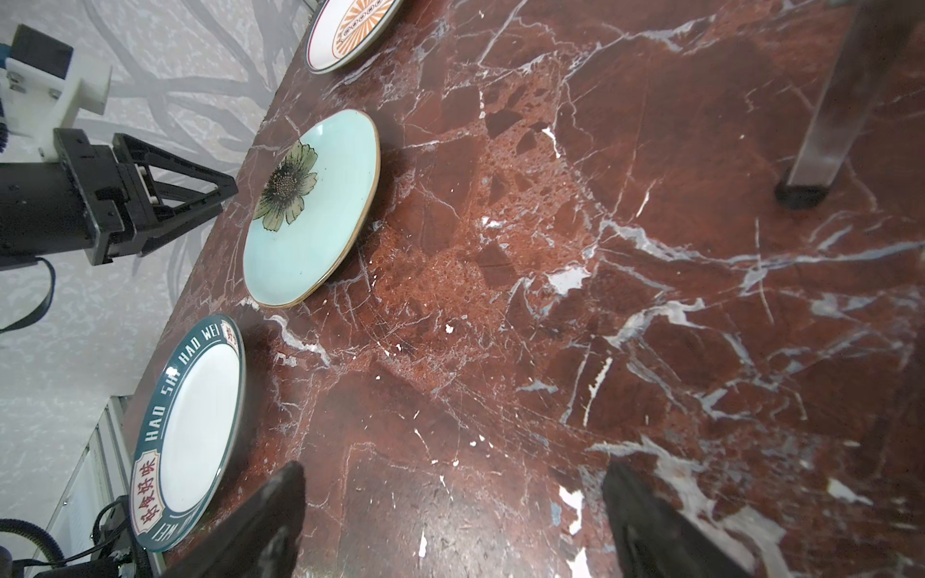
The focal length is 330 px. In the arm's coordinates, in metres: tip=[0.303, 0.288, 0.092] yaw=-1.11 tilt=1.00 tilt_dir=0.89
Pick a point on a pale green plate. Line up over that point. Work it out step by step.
Pale green plate: at (294, 256)
Spot straight below the gripper: (544, 463)
Error right in the image ≈ -0.232 m
Error up in the image ≈ 0.167 m
Image right, in the arm's axes = (cos(yaw), sin(yaw)) = (cos(-1.11), sin(-1.11)) = (0.445, -0.896)
Image up, in the arm's axes = (-sin(yaw), cos(yaw)) = (0.896, 0.445)
Move = error right · image right + error up · image up = -0.232 · (0.445, -0.896) + 0.167 · (0.896, 0.445) = (0.046, 0.282) m
Target = tip + move = (0.303, 0.288) + (0.046, 0.282) = (0.349, 0.570) m
Length of the move = √(0.046² + 0.282²) = 0.286 m
Lined up before moving (within 0.02 m)? 0.286 ≥ 0.02, so no
